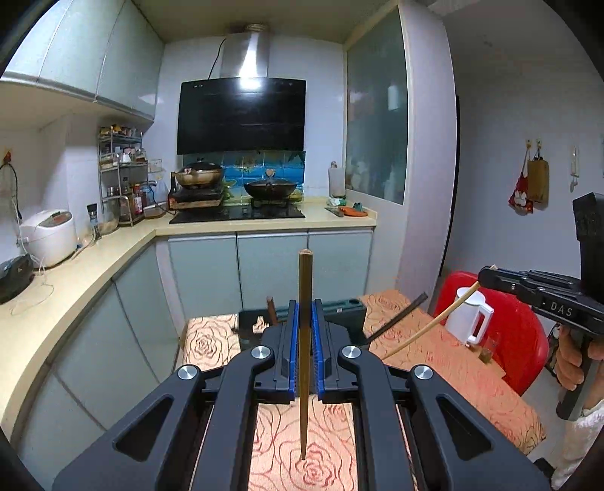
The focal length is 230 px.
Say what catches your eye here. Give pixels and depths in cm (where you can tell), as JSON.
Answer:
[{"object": "wok", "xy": [270, 188], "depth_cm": 121.2}, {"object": "red chair", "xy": [501, 321]}, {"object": "lidded pan", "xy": [198, 175], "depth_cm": 113.2}, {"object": "black range hood", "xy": [242, 115], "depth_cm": 128.6}]

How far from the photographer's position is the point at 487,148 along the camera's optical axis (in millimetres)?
1486

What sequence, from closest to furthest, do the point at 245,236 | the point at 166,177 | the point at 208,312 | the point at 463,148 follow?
the point at 245,236 < the point at 208,312 < the point at 166,177 < the point at 463,148

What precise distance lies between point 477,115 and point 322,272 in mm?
2148

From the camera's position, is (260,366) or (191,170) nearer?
(260,366)

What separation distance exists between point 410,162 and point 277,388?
107.1 cm

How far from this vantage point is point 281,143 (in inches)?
55.87

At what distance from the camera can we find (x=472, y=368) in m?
0.382

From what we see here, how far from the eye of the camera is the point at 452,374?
1.254 ft

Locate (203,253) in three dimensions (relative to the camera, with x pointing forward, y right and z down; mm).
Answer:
(1113, -498, 15)

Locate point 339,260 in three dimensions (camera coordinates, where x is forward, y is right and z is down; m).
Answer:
(1.298, 0.212, 0.052)

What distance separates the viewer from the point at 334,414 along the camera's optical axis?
0.330m

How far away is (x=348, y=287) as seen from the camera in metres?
1.385

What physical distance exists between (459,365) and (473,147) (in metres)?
2.212

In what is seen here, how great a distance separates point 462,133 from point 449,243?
1.196 metres

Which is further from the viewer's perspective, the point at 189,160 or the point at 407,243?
the point at 189,160

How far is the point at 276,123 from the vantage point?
4.453 feet

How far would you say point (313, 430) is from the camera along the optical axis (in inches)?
11.84
